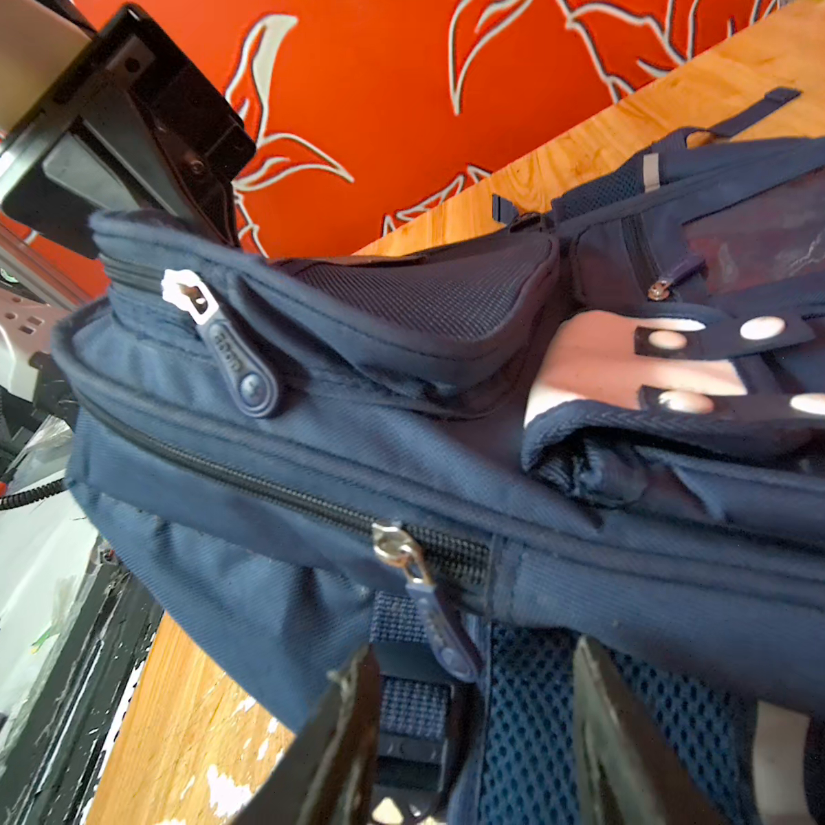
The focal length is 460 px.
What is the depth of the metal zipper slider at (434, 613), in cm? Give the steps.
Real size ≈ 4.9 cm
Endpoints: (381, 522), (474, 681)
Apparent size = √((474 − 381)² + (681 − 522)²) = 184 px
Depth = focal length × real size ÷ apparent size = 460 × 4.9 ÷ 184 = 12.2 cm
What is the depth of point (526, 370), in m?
0.164
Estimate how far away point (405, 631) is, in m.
0.131
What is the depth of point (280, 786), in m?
0.060
